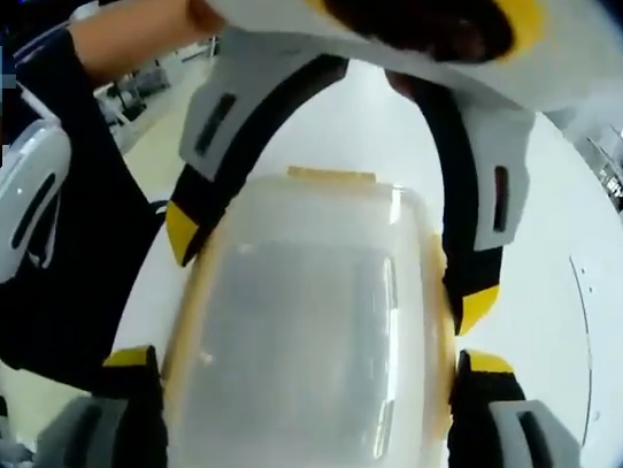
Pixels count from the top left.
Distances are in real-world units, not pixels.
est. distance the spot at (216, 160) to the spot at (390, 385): 182 millimetres
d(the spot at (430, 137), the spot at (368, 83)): 265 millimetres
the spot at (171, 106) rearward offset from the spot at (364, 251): 1907 millimetres
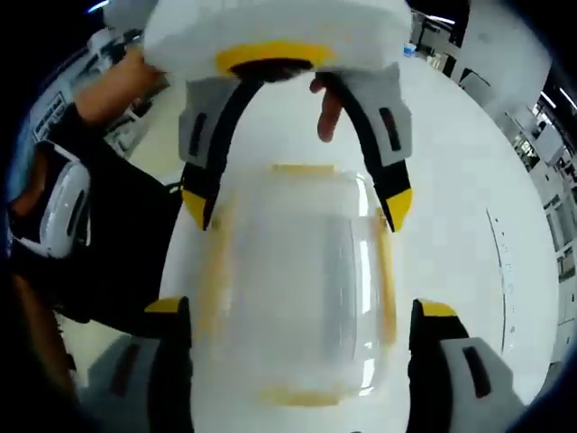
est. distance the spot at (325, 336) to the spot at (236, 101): 220 millimetres
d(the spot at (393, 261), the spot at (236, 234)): 202 millimetres
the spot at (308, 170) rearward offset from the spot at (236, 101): 199 millimetres
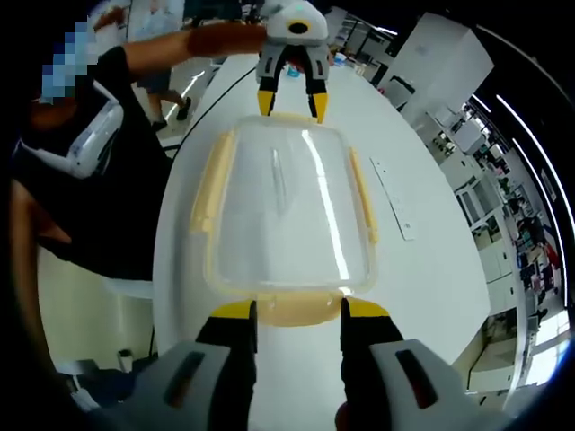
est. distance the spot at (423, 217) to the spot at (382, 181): 194 millimetres
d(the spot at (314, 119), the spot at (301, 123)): 18 millimetres
